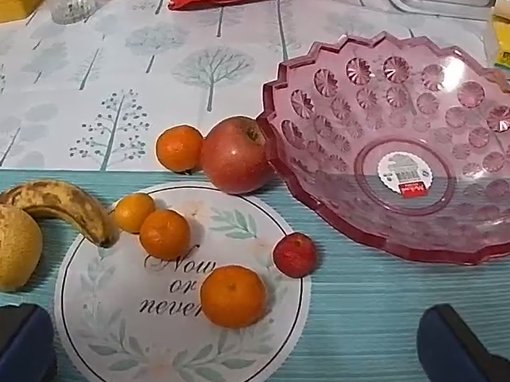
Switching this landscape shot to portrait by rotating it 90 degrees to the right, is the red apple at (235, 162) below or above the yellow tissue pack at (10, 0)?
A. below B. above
A
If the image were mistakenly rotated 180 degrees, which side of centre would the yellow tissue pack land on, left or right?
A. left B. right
B
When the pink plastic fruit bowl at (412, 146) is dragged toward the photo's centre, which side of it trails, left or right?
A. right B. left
A
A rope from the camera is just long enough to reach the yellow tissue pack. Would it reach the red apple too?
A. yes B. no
A
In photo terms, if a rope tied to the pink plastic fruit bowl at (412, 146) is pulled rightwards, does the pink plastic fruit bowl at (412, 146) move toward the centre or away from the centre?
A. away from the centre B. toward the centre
A
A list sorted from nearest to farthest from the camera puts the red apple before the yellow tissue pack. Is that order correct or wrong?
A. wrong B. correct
B
